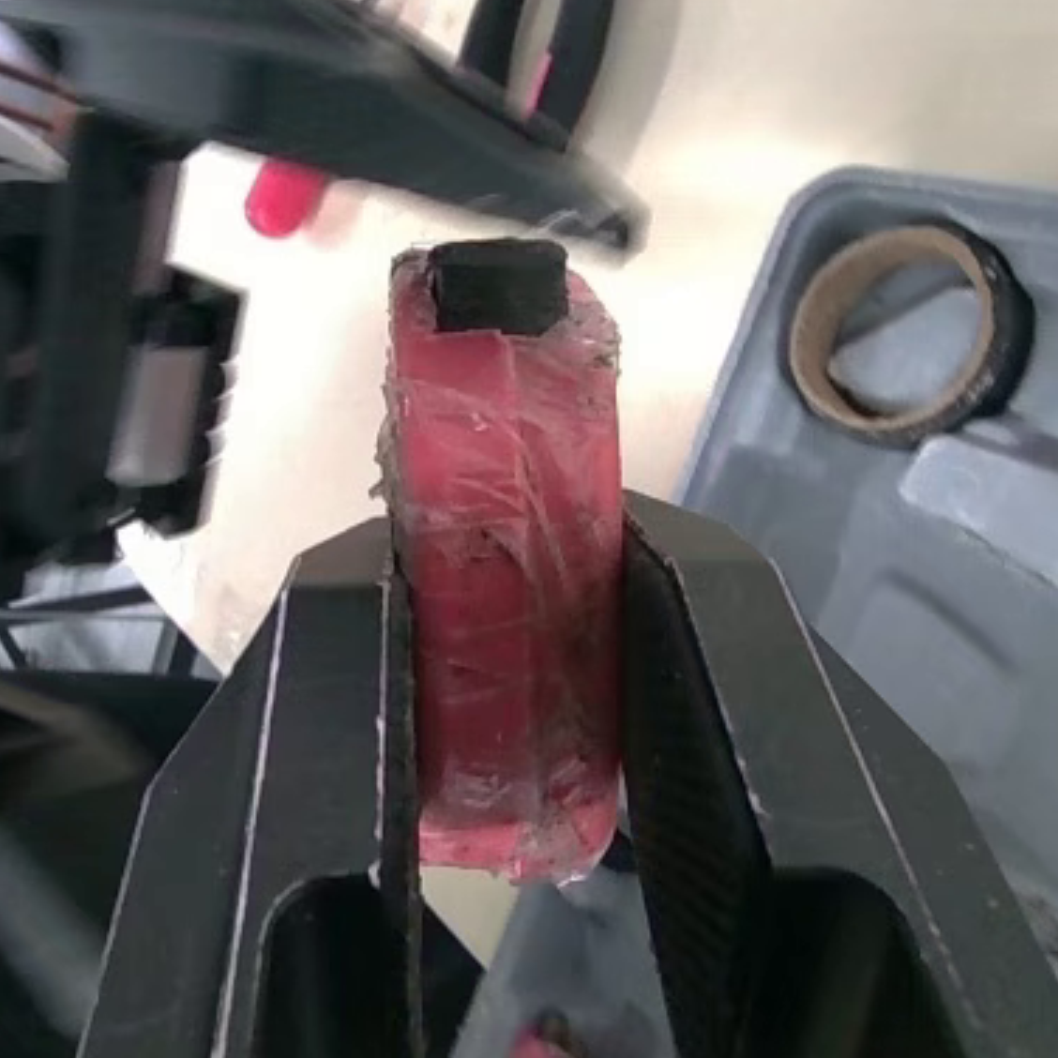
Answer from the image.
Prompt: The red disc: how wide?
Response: 0.017 m.

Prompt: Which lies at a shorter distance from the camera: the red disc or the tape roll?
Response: The red disc.

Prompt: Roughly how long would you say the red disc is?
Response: 0.051 m.

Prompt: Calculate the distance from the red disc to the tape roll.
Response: 0.151 m.

